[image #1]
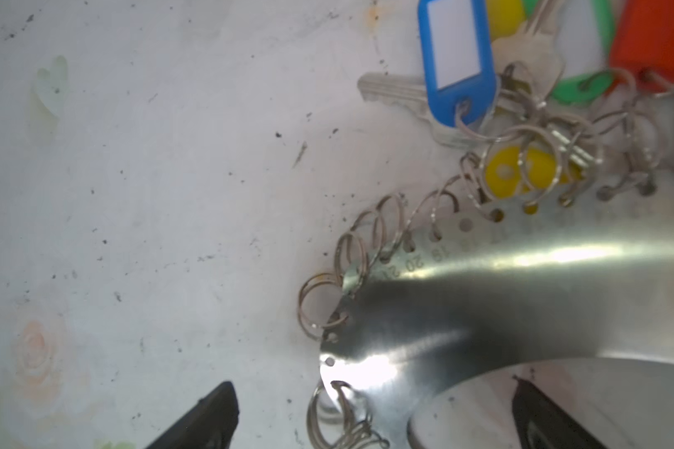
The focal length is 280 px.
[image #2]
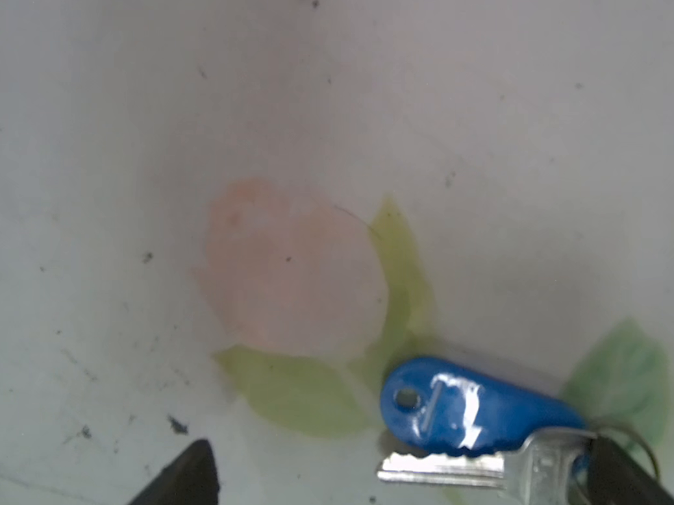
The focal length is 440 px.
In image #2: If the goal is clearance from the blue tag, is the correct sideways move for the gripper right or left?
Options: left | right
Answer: left
